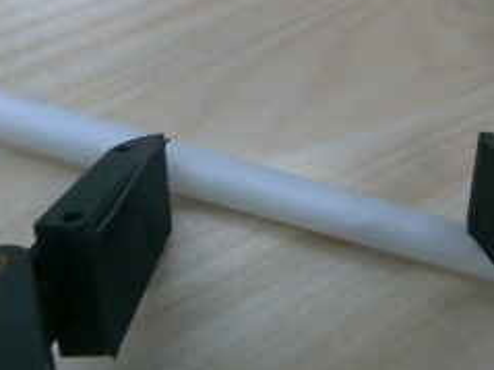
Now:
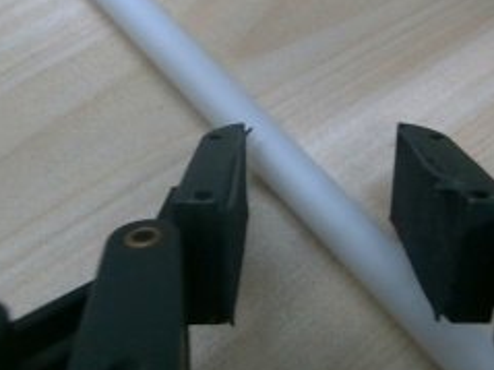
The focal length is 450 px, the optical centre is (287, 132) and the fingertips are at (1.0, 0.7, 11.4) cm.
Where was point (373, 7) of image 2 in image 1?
[412, 109]
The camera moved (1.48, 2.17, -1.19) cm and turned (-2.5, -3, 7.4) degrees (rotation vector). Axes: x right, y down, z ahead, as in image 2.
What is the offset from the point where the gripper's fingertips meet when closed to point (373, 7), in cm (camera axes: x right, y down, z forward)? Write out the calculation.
Same point in image 1: (412, 109)
Lens distortion: small
Without the rotation = (412, 109) rotated by (2.5, 3, -7.4) degrees = (433, 71)
Parallax in y = 71 − 7 = 64 px
Pixels from centre = 71 − 132 = -61 px
Depth = (focal length × move down − pixels from centre × move ahead) ÷ parallax = (450 × 2.17 − (-61) × (-1.19)) ÷ 64 = (976.5 − 72.59) ÷ 64 = 903.91 ÷ 64 = 14.1 cm
Right of the camera = (x − centre x) × depth ÷ focal length = (373 − 287) × 14.1 ÷ 450 = 2.7 cm
Down from the camera = (y − centre y) × depth ÷ focal length = (7 − 132) × 14.1 ÷ 450 = -3.9 cm
Offset = (right, down, depth) − fingertips = (2.7, -3.9, 14.1) − (1.0, 0.7, 11.4) = (1.7, -4.6, 2.7) cm
Between the fingers? no
